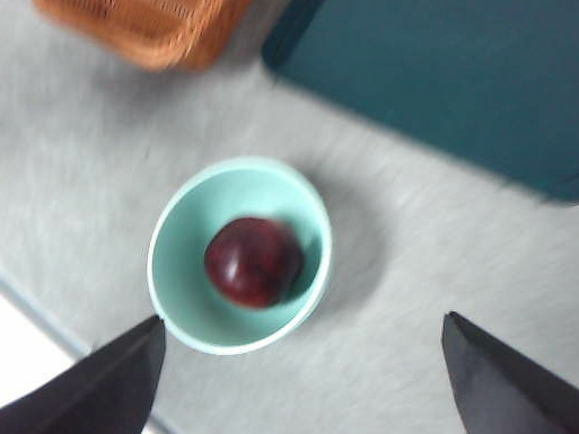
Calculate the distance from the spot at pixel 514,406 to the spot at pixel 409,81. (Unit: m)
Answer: Roughly 0.307 metres.
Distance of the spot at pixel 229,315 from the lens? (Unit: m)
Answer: Roughly 0.342 metres.
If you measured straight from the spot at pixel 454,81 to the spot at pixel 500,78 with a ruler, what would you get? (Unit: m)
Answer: Roughly 0.030 metres.
